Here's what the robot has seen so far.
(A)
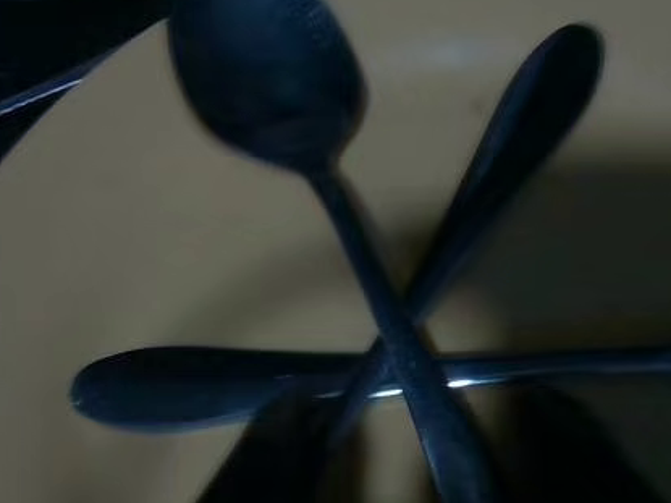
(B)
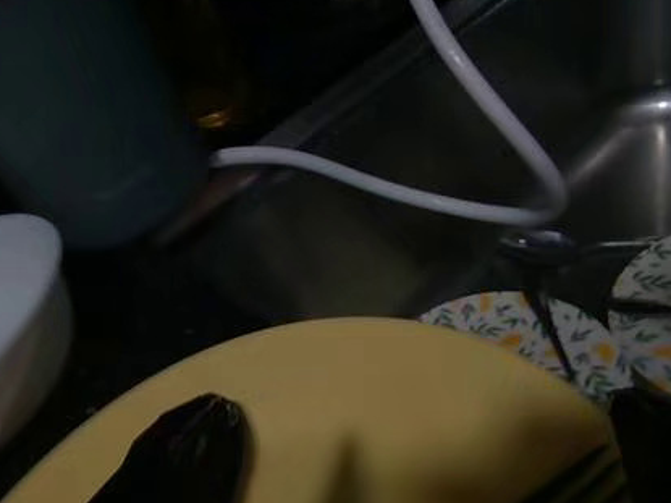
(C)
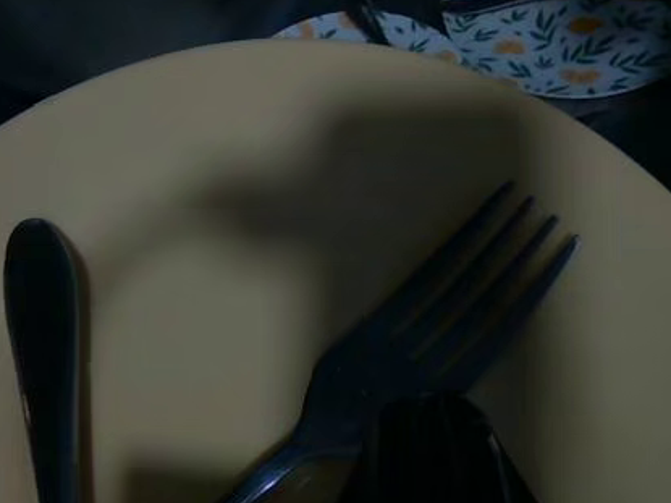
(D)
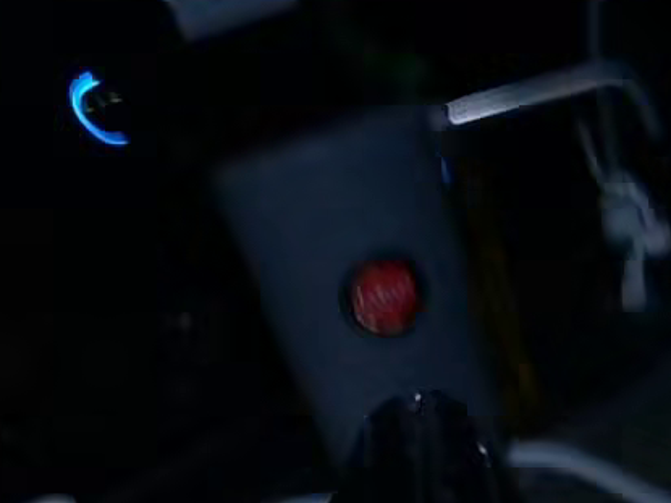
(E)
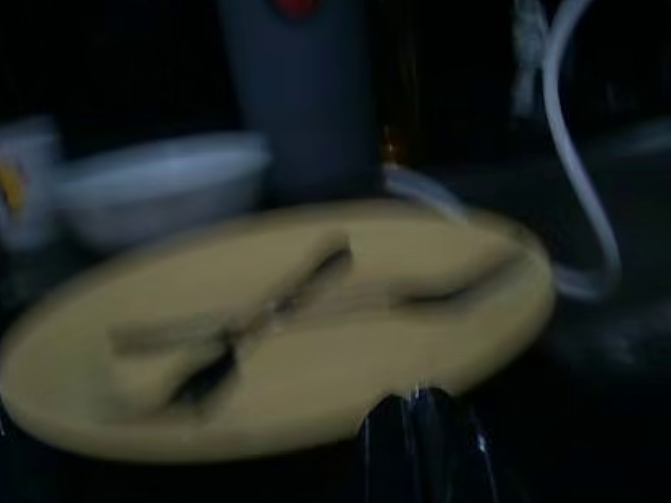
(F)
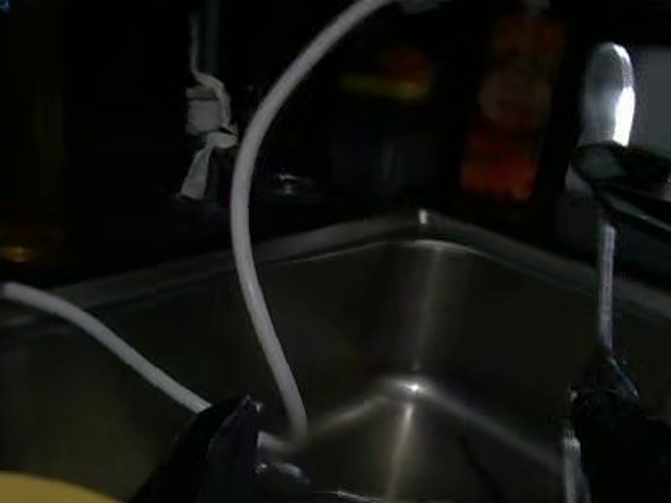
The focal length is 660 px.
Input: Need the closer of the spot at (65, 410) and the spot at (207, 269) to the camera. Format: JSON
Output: {"value": "spot at (65, 410)"}
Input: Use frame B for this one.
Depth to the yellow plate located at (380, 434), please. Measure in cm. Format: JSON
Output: {"value_cm": 16.2}
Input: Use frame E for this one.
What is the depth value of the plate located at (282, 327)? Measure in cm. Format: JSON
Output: {"value_cm": 25.8}
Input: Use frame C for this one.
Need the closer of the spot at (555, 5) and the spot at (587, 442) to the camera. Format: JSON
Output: {"value": "spot at (587, 442)"}
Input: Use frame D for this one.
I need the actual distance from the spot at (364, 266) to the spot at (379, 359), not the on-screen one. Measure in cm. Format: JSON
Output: {"value_cm": 6.4}
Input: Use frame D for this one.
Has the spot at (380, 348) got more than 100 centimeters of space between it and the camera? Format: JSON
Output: {"value": false}
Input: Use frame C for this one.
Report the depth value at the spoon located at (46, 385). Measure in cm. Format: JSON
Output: {"value_cm": 13.7}
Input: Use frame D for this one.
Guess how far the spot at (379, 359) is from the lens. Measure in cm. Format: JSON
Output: {"value_cm": 41.7}
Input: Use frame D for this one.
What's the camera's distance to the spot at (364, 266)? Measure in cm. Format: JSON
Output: {"value_cm": 39.9}
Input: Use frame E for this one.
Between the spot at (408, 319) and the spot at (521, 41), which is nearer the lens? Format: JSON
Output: {"value": "spot at (408, 319)"}
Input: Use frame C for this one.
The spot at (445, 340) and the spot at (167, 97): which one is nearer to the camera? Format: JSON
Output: {"value": "spot at (445, 340)"}
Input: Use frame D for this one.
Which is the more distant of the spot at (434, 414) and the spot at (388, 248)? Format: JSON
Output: {"value": "spot at (388, 248)"}
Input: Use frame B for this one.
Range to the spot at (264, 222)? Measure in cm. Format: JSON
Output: {"value_cm": 42.4}
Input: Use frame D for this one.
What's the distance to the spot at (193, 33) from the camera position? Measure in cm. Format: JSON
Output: {"value_cm": 44.3}
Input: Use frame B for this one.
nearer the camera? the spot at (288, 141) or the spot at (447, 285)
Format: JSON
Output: {"value": "spot at (288, 141)"}
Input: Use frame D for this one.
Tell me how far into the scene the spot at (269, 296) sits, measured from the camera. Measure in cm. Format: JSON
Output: {"value_cm": 45.0}
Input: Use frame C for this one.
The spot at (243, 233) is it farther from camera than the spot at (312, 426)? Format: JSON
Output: {"value": true}
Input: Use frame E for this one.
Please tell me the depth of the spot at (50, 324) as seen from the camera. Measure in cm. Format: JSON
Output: {"value_cm": 25.8}
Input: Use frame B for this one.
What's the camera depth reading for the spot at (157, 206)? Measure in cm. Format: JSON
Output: {"value_cm": 37.4}
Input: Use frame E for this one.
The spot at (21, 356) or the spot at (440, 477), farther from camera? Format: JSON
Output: {"value": "spot at (21, 356)"}
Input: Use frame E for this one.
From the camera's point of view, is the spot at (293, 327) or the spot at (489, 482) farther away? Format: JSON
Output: {"value": "spot at (293, 327)"}
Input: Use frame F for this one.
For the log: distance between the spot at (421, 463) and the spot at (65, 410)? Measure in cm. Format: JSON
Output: {"value_cm": 34.3}
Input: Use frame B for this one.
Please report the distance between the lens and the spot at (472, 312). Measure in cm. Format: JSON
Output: {"value_cm": 49.3}
